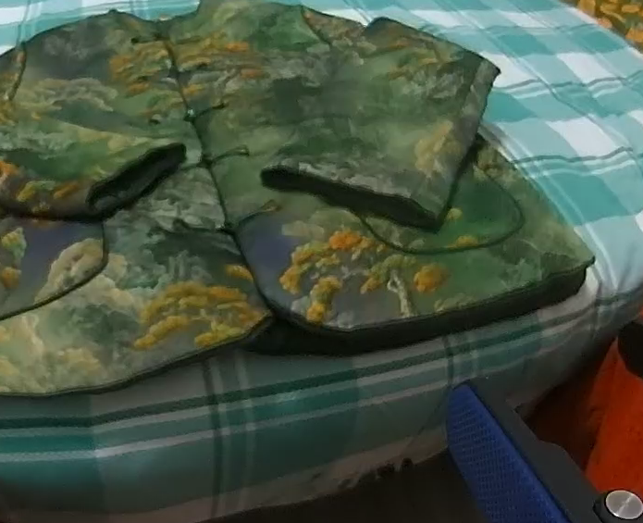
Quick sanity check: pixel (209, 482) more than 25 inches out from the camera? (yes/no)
No.

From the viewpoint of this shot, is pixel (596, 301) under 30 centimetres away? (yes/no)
No.

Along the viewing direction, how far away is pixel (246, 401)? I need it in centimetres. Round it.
About 37 centimetres.

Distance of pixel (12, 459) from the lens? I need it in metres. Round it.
About 0.32 metres.

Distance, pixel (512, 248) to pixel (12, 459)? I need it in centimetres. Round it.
About 39 centimetres.

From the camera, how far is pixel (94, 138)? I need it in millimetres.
About 500 millimetres.

